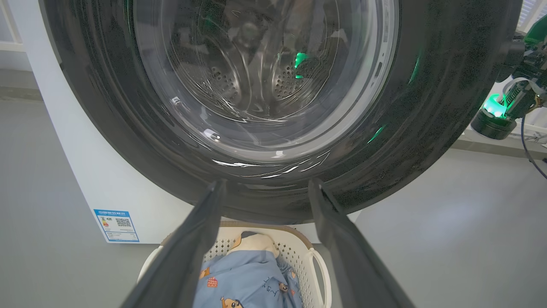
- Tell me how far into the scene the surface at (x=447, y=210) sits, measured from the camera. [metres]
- 0.774 m
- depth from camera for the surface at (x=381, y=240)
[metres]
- 0.610 m
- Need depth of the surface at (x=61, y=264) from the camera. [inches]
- 16.4 in
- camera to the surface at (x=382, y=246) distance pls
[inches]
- 23.3 in
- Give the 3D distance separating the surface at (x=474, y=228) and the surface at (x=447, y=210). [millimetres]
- 95 mm
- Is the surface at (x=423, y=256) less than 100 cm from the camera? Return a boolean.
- True
